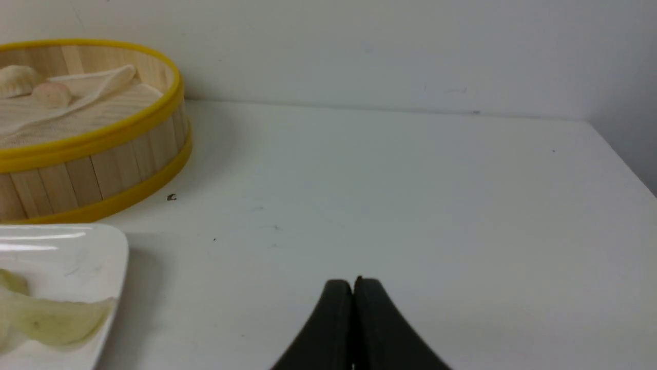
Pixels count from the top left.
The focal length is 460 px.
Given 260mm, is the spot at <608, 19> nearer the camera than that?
No.
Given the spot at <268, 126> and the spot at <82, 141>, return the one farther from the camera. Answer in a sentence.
The spot at <268, 126> is farther.
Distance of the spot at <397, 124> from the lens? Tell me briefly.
559mm.
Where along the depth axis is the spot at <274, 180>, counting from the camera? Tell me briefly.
Close to 456mm.
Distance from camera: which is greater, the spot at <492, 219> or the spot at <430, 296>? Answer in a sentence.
The spot at <492, 219> is further away.
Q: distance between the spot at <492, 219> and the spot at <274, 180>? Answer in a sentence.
I'd say 206mm.
